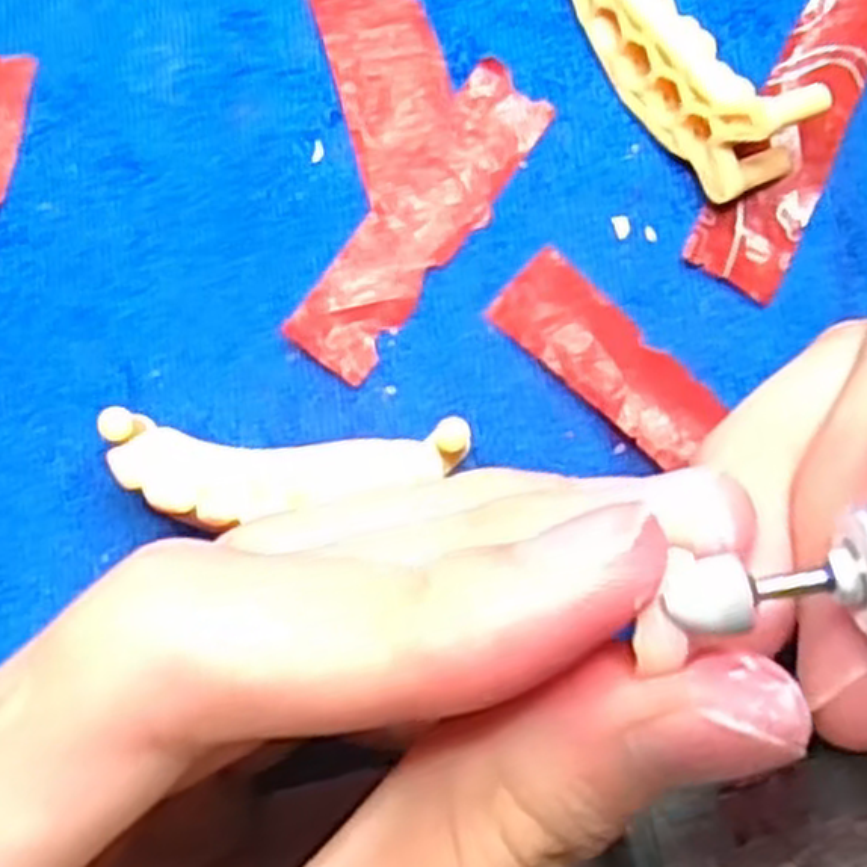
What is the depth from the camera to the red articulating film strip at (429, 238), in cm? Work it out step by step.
Edges: (509, 76), (300, 351)
Real size across the line of sight ≈ 5.8 cm
Size in the image = √((509 - 300)² + (351 - 76)²) = 345 px
Focal length ≈ 1110 px
Depth = focal length × real size / size in the image = 1110 × 5.8 / 345 = 18.7 cm
